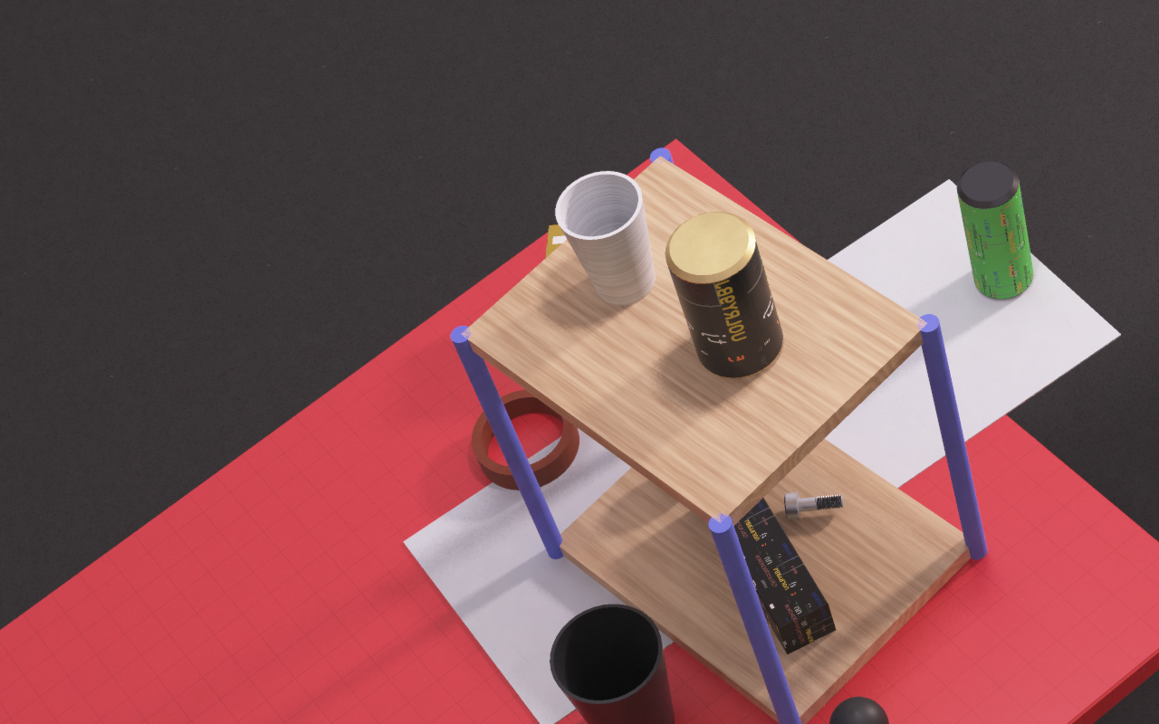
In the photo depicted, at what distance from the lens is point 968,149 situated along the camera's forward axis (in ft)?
10.700

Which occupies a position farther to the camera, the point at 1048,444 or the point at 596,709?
the point at 1048,444

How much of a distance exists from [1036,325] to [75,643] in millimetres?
901

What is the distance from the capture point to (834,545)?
2.189 meters

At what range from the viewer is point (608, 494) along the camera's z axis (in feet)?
7.467

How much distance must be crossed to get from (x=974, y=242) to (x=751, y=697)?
1.483ft

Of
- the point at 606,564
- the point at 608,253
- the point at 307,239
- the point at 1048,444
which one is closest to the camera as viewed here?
the point at 608,253

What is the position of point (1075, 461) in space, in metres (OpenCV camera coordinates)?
(0.560, 0.112, 2.945)

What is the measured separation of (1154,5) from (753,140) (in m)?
0.539

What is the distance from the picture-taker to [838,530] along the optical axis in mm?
2197

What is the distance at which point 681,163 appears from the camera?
2.516 m

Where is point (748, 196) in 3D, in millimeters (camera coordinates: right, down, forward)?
(214, -209, 3301)

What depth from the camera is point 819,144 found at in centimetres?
332.6

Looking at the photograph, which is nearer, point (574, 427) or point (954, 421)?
point (954, 421)

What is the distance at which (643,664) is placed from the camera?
213.5 centimetres

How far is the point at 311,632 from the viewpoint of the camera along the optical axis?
228.4 cm

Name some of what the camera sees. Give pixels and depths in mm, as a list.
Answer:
- cup (613, 667): 2141 mm
- can (995, 229): 2243 mm

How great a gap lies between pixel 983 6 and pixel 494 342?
5.153ft
